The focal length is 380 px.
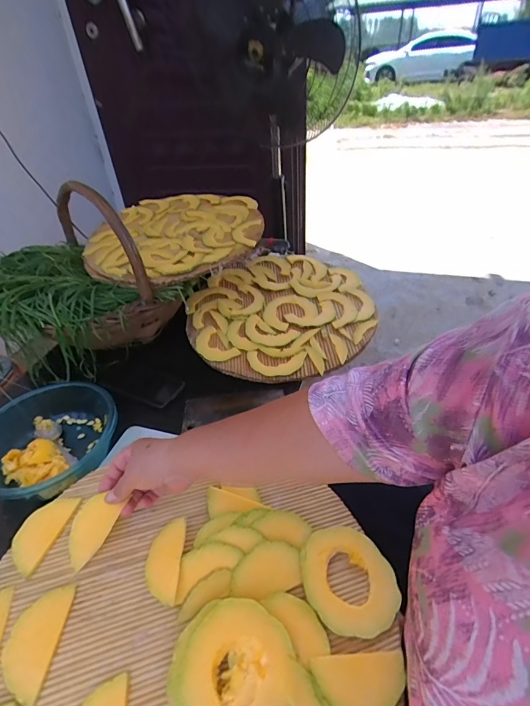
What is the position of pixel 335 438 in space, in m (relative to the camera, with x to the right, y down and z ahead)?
(0.062, 0.077, 0.339)

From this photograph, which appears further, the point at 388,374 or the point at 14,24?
the point at 14,24

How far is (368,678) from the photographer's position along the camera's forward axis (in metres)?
0.380

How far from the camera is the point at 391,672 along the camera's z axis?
38.7 cm

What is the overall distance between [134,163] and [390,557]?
2.019 metres

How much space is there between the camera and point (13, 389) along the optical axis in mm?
691

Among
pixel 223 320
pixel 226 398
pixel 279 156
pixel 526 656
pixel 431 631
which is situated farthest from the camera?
pixel 279 156

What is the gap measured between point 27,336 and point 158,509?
450mm

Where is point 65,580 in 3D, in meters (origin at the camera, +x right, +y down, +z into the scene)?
(-0.223, 0.253, 0.424)

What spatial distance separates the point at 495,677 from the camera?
0.707 feet

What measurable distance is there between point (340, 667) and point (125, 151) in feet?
6.862

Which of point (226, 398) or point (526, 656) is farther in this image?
point (226, 398)

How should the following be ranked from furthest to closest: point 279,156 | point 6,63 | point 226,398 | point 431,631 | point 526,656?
point 6,63 → point 279,156 → point 226,398 → point 431,631 → point 526,656

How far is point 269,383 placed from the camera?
0.762 meters

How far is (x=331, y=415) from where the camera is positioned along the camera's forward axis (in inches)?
13.39

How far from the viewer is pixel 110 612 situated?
15.99 inches

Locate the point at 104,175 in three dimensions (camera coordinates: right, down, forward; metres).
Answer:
(-0.823, -0.911, 1.951)

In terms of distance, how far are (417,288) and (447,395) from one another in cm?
165.4

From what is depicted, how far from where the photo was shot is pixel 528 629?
210mm

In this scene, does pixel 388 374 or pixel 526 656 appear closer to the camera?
pixel 526 656

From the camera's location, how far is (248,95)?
1.114m

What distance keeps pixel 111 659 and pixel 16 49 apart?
2.261m

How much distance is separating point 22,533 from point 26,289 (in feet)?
1.582
